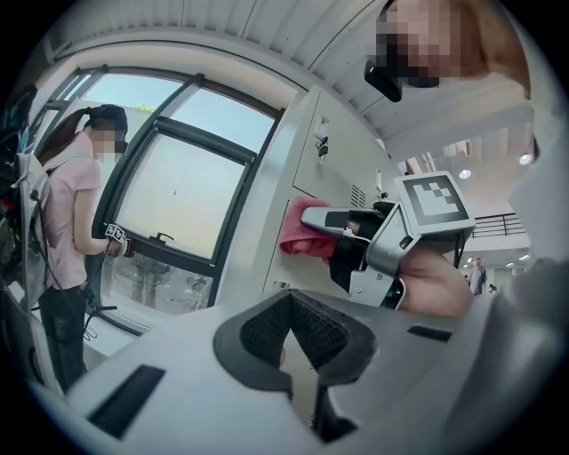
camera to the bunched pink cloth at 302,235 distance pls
Approx. 18.3cm.

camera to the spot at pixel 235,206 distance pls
Approx. 88.9cm.

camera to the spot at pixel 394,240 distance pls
Approx. 9.0cm.

